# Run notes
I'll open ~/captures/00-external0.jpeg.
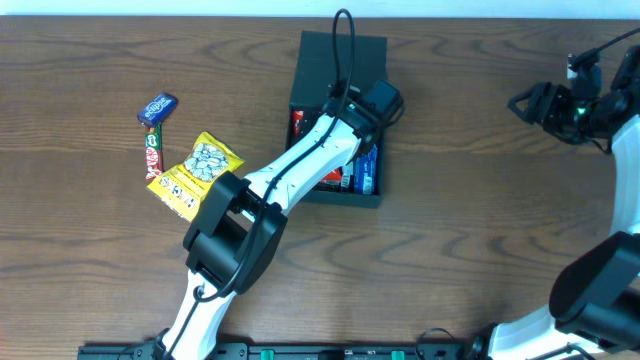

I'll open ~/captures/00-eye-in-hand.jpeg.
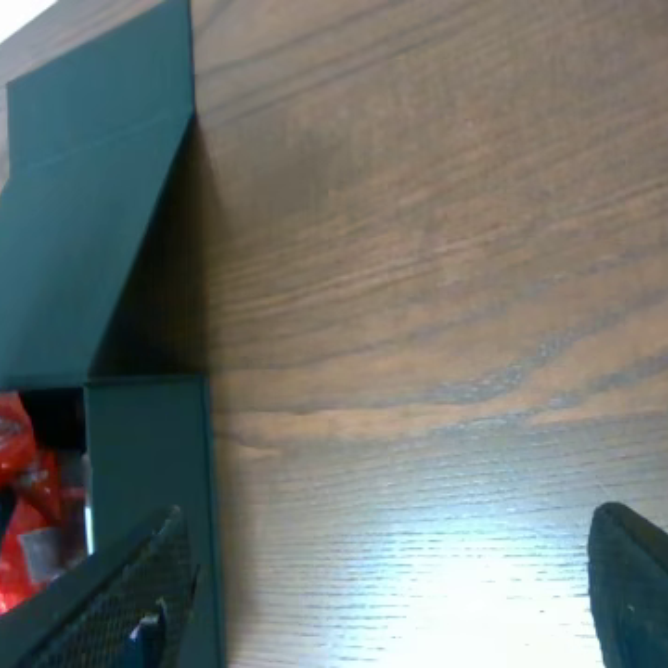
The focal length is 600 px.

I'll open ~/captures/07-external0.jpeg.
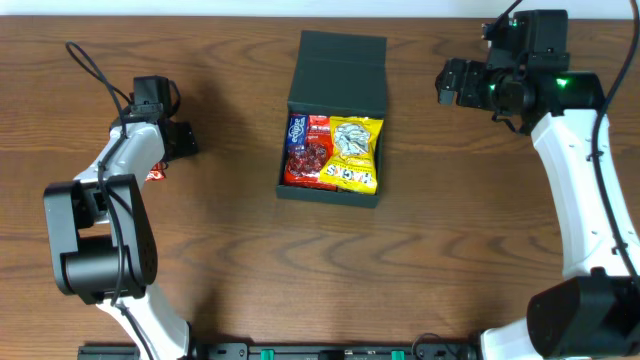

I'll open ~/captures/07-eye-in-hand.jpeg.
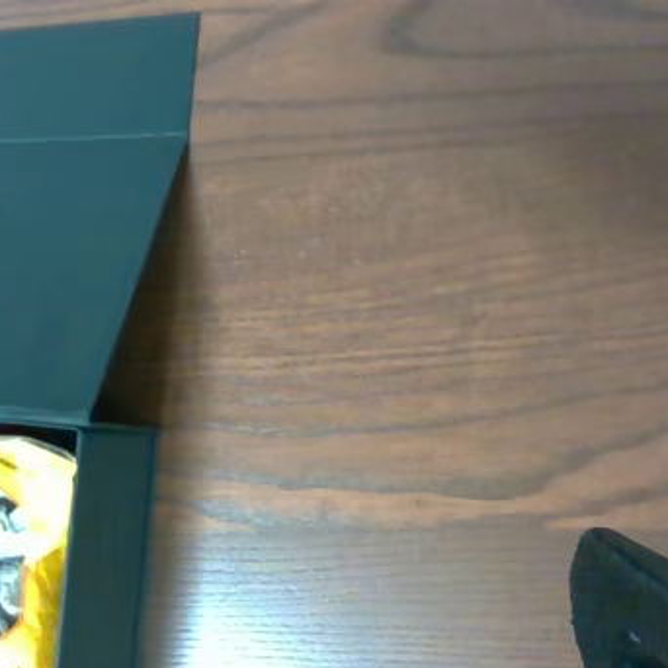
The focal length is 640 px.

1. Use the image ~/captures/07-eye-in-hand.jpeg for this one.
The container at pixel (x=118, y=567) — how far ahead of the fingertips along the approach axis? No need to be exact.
0.16 meters
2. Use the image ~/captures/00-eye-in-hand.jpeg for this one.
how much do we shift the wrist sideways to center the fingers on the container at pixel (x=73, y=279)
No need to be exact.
left by 0.18 meters
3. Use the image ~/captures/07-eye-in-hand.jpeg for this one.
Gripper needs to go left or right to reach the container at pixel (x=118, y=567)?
left
